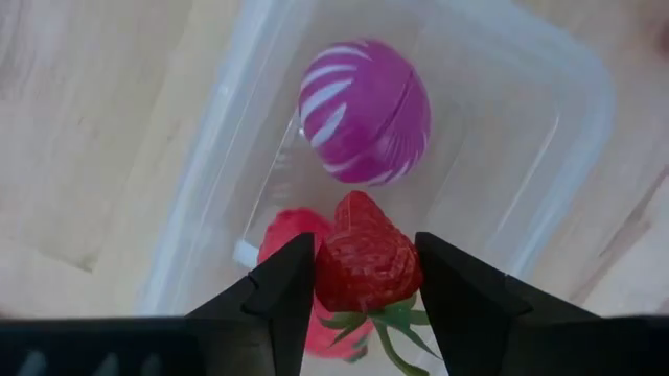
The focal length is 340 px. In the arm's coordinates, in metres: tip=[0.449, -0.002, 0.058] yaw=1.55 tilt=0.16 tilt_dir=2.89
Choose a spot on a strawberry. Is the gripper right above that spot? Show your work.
Strawberry: pixel (368, 260)
Where the gripper would land: (368, 250)
Error right in the image ≈ -0.003 m
Error up in the image ≈ 0.004 m
Image right, in the arm's axes = (cos(yaw), sin(yaw)) = (cos(1.55), sin(1.55)) = (0.021, 1.000)
Image up, in the arm's axes = (-sin(yaw), cos(yaw)) = (-1.000, 0.021)
Move = error right × image right + error up × image up = -0.003 × (0.021, 1.000) + 0.004 × (-1.000, 0.021) = (-0.004, -0.003) m
Goal = tip + move = (0.449, -0.002) + (-0.004, -0.003) = (0.445, -0.005) m
Length of the move = √((-0.004)² + (-0.003)²) = 0.005 m
Lined up (within 0.02 m)? 0.005 < 0.02, so yes
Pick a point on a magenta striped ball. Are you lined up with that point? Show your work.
Magenta striped ball: pixel (364, 111)
Where the gripper would land: (368, 250)
Error right in the image ≈ -0.001 m
Error up in the image ≈ 0.044 m
Image right, in the arm's axes = (cos(yaw), sin(yaw)) = (cos(1.55), sin(1.55)) = (0.021, 1.000)
Image up, in the arm's axes = (-sin(yaw), cos(yaw)) = (-1.000, 0.021)
Move = error right × image right + error up × image up = -0.001 × (0.021, 1.000) + 0.044 × (-1.000, 0.021) = (-0.044, 0.000) m
Goal = tip + move = (0.449, -0.002) + (-0.044, 0.000) = (0.405, -0.002) m
Length of the move = √((-0.044)² + 0.000²) = 0.044 m
Lined up (within 0.02 m)? 0.044 ≥ 0.02, so no
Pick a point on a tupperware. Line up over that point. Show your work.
Tupperware: pixel (544, 157)
Where the gripper would land: (368, 250)
Error right in the image ≈ 0.092 m
Error up in the image ≈ 0.024 m
Image right, in the arm's axes = (cos(yaw), sin(yaw)) = (cos(1.55), sin(1.55)) = (0.021, 1.000)
Image up, in the arm's axes = (-sin(yaw), cos(yaw)) = (-1.000, 0.021)
Move = error right × image right + error up × image up = 0.092 × (0.021, 1.000) + 0.024 × (-1.000, 0.021) = (-0.022, 0.093) m
Goal = tip + move = (0.449, -0.002) + (-0.022, 0.093) = (0.427, 0.091) m
Length of the move = √((-0.022)² + 0.093²) = 0.096 m
Lined up to begin with (within 0.02 m)? 0.096 ≥ 0.02, so no
